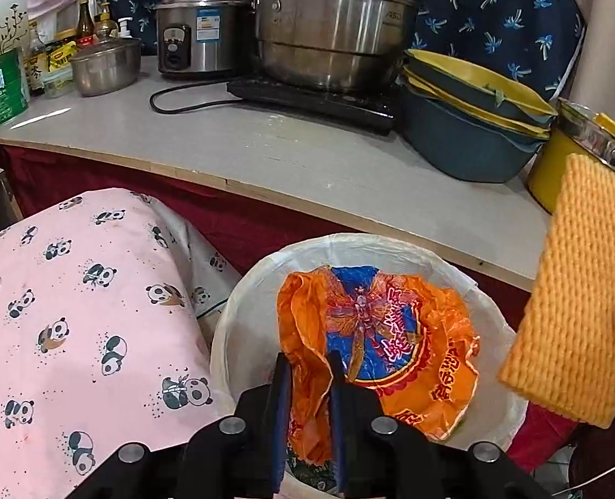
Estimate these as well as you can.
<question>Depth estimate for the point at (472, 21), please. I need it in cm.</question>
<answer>~56.3 cm</answer>
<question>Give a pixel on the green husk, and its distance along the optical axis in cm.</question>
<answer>green husk not visible</answer>
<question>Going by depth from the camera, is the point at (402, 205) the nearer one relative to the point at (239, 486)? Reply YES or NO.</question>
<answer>NO</answer>
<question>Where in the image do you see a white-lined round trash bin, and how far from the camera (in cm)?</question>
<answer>(248, 303), 26.5 cm</answer>
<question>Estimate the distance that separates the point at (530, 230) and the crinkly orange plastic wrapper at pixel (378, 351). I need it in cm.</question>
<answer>~35.0 cm</answer>
